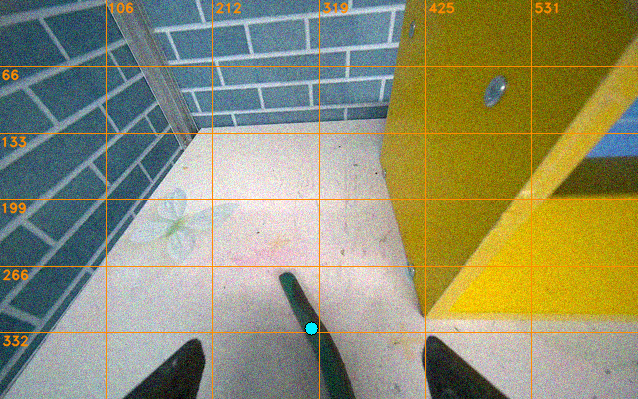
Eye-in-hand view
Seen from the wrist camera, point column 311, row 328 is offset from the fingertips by 0.2 cm to the right.
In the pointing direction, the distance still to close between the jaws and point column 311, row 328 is 4.7 cm.
